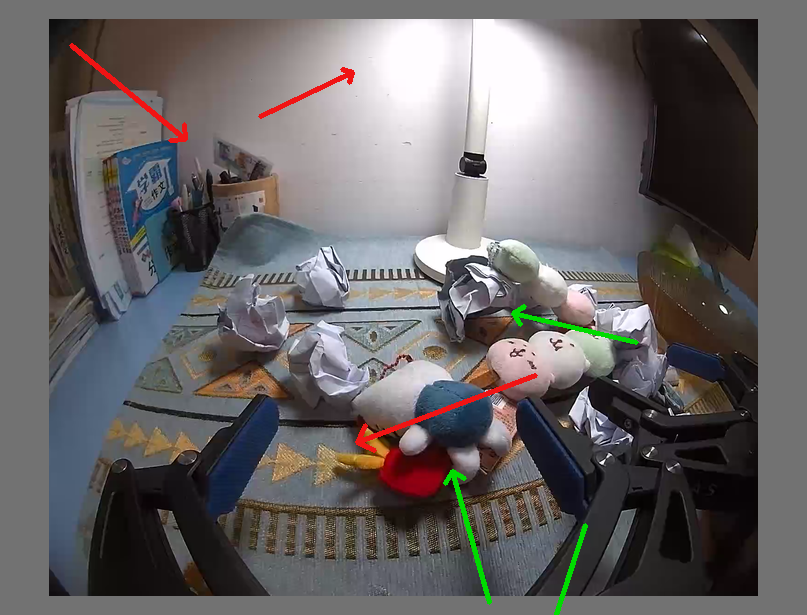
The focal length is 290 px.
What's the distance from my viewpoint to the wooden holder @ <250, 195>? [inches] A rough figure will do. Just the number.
12
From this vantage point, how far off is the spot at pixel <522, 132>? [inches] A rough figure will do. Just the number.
14
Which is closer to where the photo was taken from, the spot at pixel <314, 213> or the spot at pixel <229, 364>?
spot at pixel <229, 364>
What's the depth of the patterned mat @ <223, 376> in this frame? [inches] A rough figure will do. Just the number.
7
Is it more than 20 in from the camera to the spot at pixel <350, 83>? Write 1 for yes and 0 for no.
0
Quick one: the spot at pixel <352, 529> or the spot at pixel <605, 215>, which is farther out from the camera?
spot at pixel <605, 215>
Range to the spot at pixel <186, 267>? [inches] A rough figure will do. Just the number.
13
